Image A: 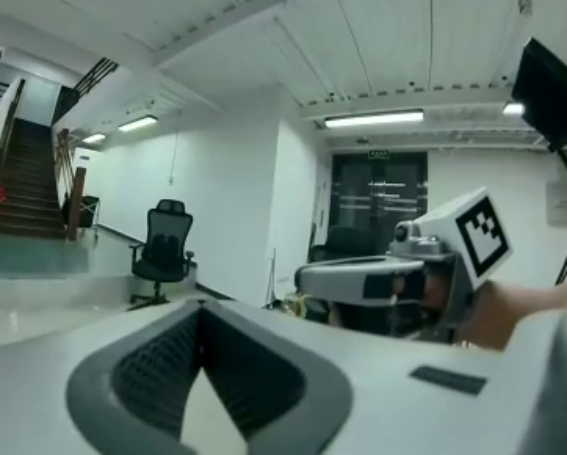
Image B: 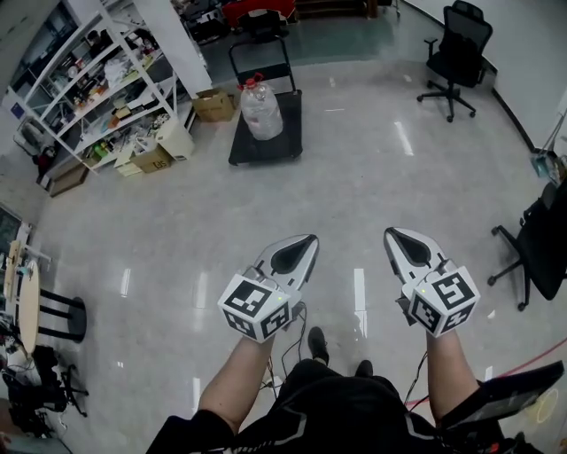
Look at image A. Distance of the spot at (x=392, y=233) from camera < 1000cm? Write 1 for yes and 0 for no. 1
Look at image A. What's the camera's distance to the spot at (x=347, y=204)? 504cm
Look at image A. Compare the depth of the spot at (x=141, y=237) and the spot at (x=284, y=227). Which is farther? the spot at (x=141, y=237)
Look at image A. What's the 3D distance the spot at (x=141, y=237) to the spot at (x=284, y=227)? 265cm
